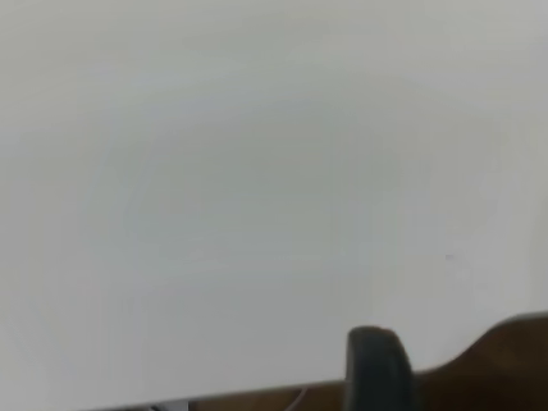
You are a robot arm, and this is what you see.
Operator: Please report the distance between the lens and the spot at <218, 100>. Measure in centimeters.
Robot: 51.8 cm
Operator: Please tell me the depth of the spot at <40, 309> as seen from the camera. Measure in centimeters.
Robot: 47.5 cm
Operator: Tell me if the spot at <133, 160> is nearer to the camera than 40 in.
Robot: yes
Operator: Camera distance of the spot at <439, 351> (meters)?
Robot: 0.455 m
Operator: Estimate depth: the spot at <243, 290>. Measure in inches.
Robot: 18.6 in
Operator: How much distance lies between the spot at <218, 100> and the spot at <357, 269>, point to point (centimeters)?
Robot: 14.6 cm
